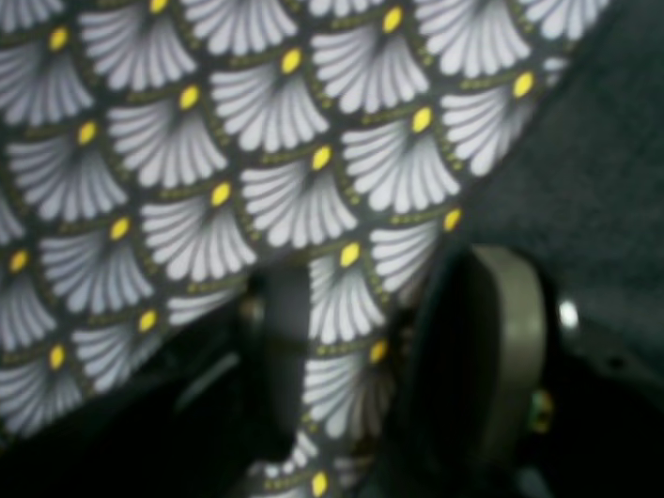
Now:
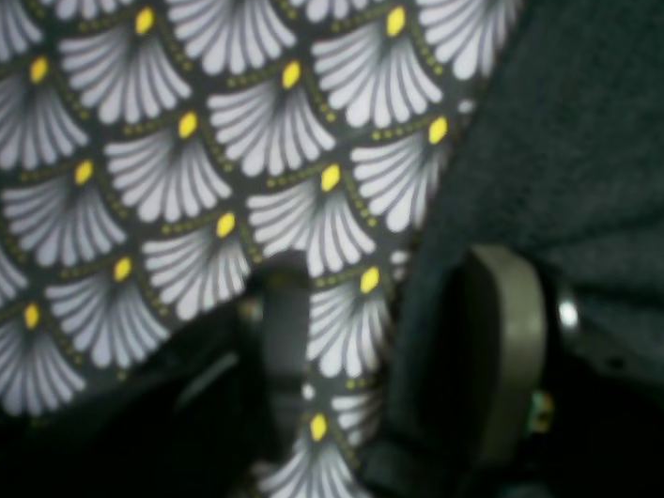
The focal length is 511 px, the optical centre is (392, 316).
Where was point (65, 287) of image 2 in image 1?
[91, 333]
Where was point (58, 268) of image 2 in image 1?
[87, 314]
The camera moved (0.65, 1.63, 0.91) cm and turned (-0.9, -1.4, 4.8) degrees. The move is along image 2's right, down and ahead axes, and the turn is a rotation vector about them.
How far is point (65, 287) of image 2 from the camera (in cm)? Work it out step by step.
Same point in image 1: (91, 333)
Lens distortion: small
With the camera's turn undone = (91, 333) rotated by (0.9, 1.4, -4.8) degrees = (110, 349)
Parallax in y = 349 - 287 = 62 px
Pixels from centre = 349 - 316 = 33 px
Depth = (focal length · move down - pixels from centre · move ahead) / parallax = (511 · 1.63 - 33 · 0.91) / 62 = (832.93 - 30.03) / 62 = 802.9 / 62 = 12.9 cm
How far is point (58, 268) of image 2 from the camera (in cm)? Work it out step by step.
Same point in image 1: (87, 314)
Lens distortion: small
With the camera's turn undone = (87, 314) rotated by (0.9, 1.4, -4.8) degrees = (104, 331)
Parallax in y = 331 - 268 = 63 px
Pixels from centre = 331 - 316 = 15 px
Depth = (focal length · move down - pixels from centre · move ahead) / parallax = (511 · 1.63 - 15 · 0.91) / 63 = (832.93 - 13.65) / 63 = 819.28 / 63 = 13.0 cm
